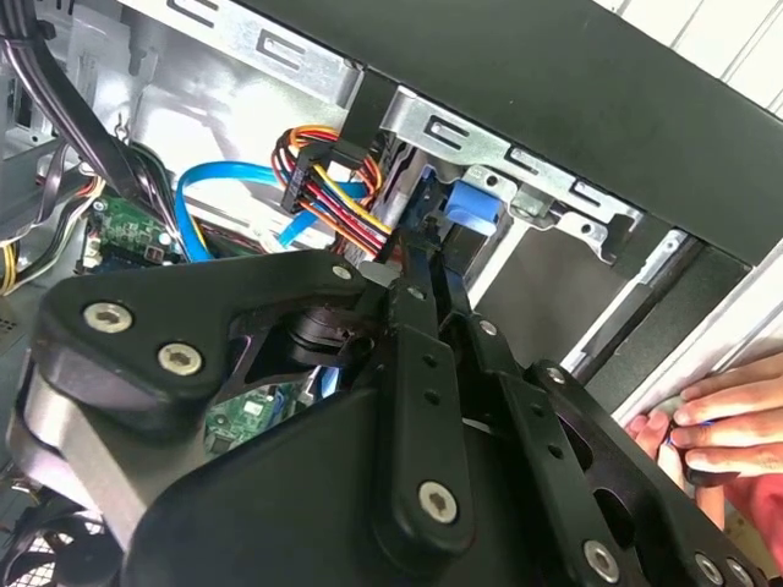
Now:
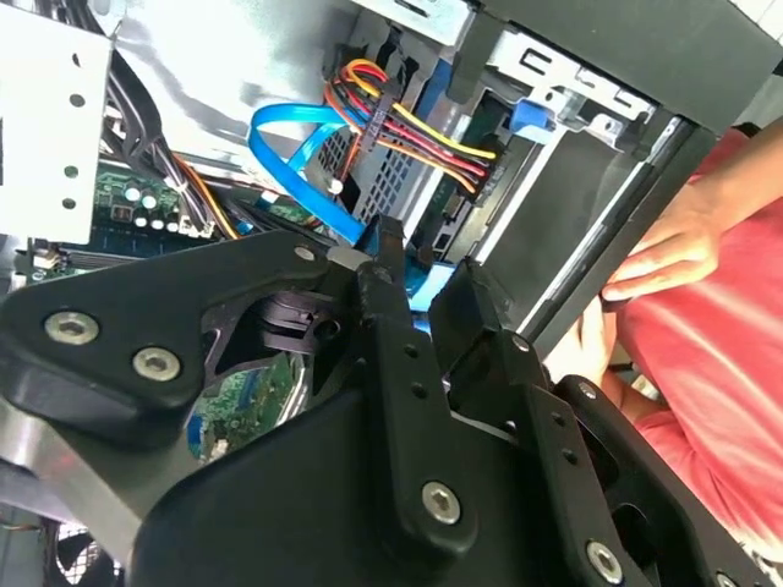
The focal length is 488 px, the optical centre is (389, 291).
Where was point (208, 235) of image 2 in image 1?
hidden
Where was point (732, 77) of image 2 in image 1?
[754, 187]
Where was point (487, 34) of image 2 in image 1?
[376, 95]
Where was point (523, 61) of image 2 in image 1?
[429, 130]
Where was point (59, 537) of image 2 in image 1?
[23, 548]
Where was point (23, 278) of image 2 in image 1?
hidden
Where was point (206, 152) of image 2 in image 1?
[244, 213]
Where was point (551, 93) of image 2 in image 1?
[493, 177]
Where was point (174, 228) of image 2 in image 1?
hidden
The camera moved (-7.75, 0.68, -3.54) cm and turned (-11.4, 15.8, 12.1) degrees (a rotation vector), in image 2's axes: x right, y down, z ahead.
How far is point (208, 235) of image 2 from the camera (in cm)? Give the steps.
Same point in image 1: hidden, so can't triangulate
Depth ~ 29.9 cm
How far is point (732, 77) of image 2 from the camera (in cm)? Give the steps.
Same point in image 1: (754, 187)
Lens distortion: small
With the camera's turn undone = (754, 187) rotated by (11.4, -15.8, -12.1) degrees = (559, 46)
Parallax in x = 559 - 732 = -173 px
Pixels from centre = 559 - 389 = 170 px
Depth = (focal length * move right - pixels from centre * move ahead) / parallax = (488 * (-7.75) - 170 * (-3.54)) / (-173) = (-3782 - (-601.8)) / (-173) = -3180.2 / (-173) = 18.4 cm
